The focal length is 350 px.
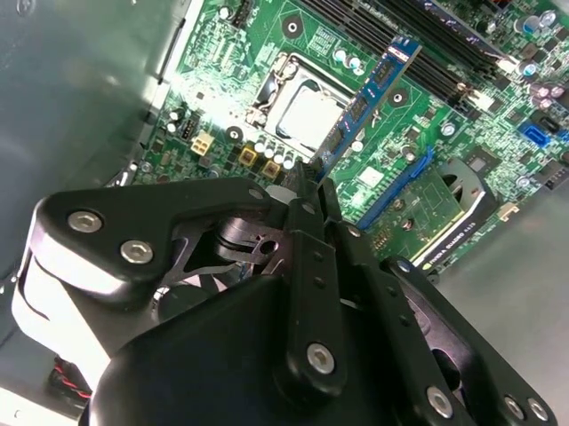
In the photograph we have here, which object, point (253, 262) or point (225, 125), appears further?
point (225, 125)

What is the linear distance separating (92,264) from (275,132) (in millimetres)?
173

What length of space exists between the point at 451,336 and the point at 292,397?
60 mm

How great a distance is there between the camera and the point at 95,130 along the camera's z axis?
6.68 inches

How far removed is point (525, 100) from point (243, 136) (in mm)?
174

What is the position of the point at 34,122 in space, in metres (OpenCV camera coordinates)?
(-0.083, -0.029, 0.116)

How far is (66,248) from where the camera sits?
0.067 meters

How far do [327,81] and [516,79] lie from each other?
0.108 metres

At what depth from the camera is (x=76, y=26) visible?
11.0 centimetres

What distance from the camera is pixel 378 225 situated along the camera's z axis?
0.238 meters

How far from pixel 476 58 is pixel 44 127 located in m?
0.207

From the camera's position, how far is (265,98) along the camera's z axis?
0.719ft

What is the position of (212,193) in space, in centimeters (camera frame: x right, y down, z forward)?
(-2.1, -0.5, 10.4)

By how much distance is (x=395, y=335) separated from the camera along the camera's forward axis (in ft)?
0.261

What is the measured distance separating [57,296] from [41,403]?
0.334 ft

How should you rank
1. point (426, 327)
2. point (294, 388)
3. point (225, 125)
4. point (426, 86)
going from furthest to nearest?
point (225, 125)
point (426, 86)
point (426, 327)
point (294, 388)

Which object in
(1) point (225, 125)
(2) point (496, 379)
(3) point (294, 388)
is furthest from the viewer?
(1) point (225, 125)

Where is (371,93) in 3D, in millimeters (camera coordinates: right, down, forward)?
(38, -50, 151)

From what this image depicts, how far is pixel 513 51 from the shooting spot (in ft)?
0.633

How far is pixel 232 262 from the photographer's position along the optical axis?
0.115 metres

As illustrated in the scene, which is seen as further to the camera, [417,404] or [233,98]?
[233,98]

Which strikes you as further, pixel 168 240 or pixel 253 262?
pixel 253 262

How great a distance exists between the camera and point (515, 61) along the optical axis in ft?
0.562
